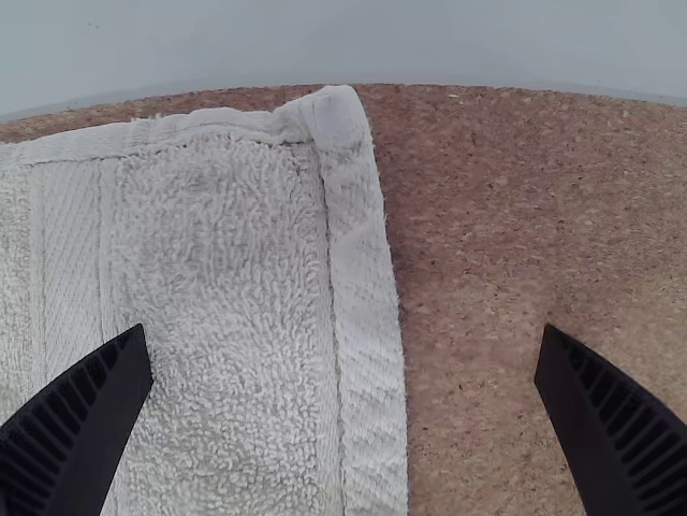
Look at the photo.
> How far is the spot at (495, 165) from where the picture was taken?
131 millimeters
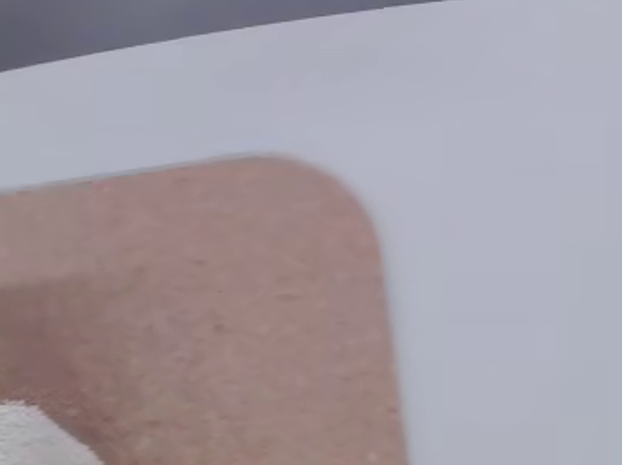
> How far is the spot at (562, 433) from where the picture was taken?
281 millimeters
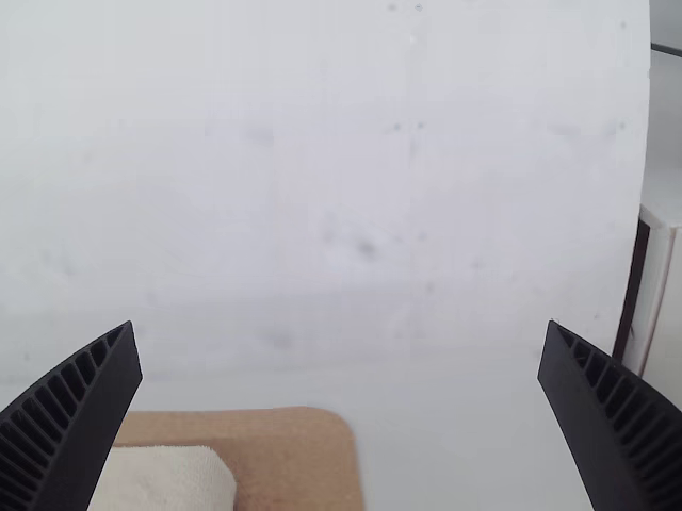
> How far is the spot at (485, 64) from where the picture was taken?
671 millimeters
